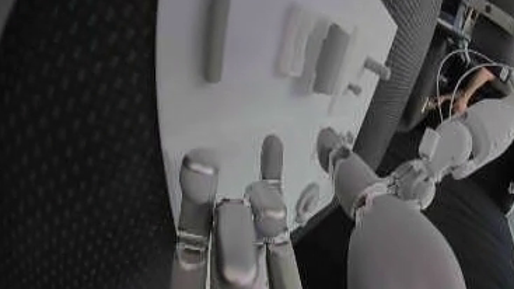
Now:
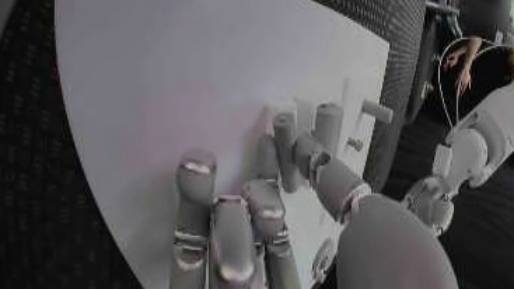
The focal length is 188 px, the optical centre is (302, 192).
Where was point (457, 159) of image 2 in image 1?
[443, 145]
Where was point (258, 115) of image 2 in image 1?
[286, 7]
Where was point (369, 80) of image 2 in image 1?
[374, 44]
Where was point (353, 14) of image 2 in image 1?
out of view
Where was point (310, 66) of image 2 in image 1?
out of view
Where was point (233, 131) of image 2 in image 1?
[266, 6]
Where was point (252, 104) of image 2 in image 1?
out of view
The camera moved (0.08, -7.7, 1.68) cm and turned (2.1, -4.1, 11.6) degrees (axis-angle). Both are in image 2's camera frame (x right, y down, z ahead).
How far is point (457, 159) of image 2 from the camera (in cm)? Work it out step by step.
Same point in image 1: (443, 145)
Lens distortion: too large to triangulate
Depth ≈ 29.9 cm
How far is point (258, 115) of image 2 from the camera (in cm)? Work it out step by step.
Same point in image 1: (286, 7)
Lens distortion: too large to triangulate
Depth ≈ 12.3 cm
